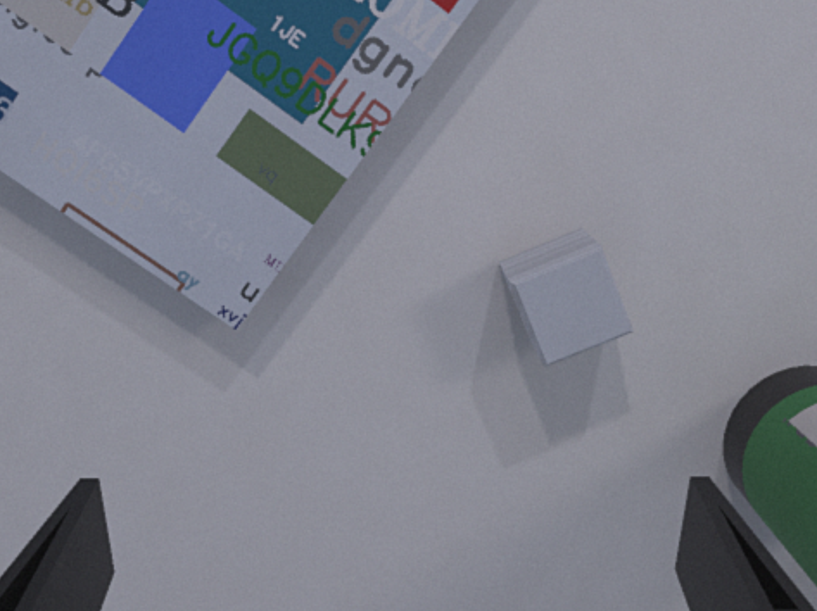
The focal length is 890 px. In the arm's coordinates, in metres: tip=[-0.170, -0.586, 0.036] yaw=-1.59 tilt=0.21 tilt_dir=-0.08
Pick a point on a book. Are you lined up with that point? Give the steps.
Book: pixel (199, 14)
Spot straight below the gripper: (390, 281)
Gap right in the image: about -0.047 m
Gap up in the image: about 0.072 m
Image right, in the arm's axes = (cos(yaw), sin(yaw)) = (cos(-1.59), sin(-1.59)) = (-0.019, -1.000)
Image up, in the arm's axes = (-sin(yaw), cos(yaw)) = (1.000, -0.019)
Move = gap right * image right + gap up * image up = -0.047 * (-0.019, -1.000) + 0.072 * (1.000, -0.019) = (0.073, 0.046) m
Goal = tip + move = (-0.170, -0.586) + (0.073, 0.046) = (-0.097, -0.540) m
Distance to move = sqrt(0.073^2 + 0.046^2) = 0.086 m
Lined up (within 0.02 m)? 0.086 >= 0.02, so no
